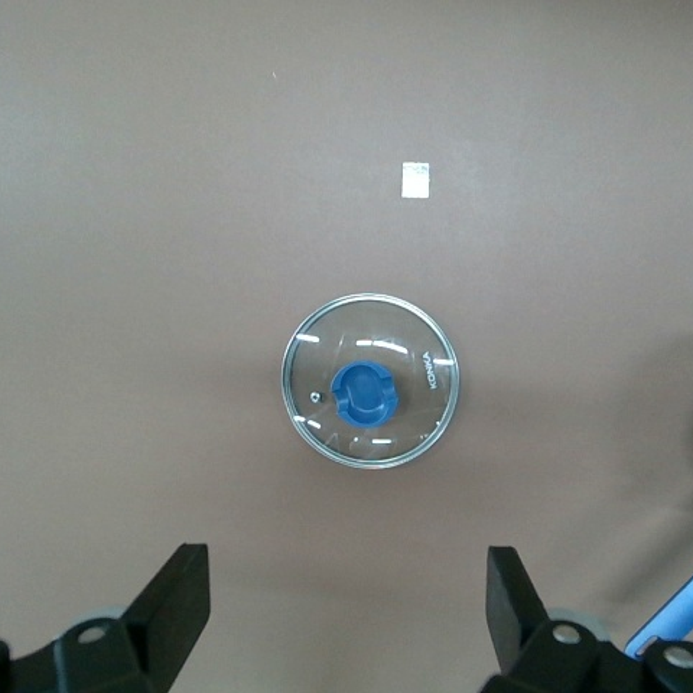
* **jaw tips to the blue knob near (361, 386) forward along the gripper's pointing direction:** 0.329 metres
